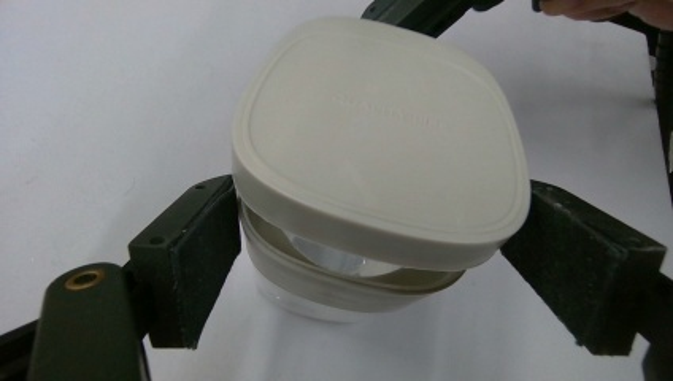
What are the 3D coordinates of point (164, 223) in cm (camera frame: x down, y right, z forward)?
(0.7, -3.7, 7.4)

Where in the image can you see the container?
[334,299]

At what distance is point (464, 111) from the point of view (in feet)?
0.280

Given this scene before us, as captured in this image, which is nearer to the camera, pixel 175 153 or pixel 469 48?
pixel 175 153

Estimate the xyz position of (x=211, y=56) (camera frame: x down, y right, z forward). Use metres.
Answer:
(-0.096, -0.089, 0.244)

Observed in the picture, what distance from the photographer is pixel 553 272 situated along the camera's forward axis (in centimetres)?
8.2

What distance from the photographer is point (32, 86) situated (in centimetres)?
21.7

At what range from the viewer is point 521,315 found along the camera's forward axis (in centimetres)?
19.7

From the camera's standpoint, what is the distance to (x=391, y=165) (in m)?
0.074

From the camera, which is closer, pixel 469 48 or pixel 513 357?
pixel 513 357

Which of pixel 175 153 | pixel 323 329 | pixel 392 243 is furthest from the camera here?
pixel 175 153

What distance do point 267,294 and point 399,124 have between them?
5.25 inches

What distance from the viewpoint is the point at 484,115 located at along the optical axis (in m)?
0.085

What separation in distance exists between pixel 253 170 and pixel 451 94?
5.4 centimetres

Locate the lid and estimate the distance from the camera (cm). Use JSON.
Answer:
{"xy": [381, 135], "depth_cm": 7.8}

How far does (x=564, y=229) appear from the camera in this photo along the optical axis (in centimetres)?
7.7

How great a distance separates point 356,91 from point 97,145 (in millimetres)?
192

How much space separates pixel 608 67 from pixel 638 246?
12.21 inches

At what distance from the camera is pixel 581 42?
0.302 m
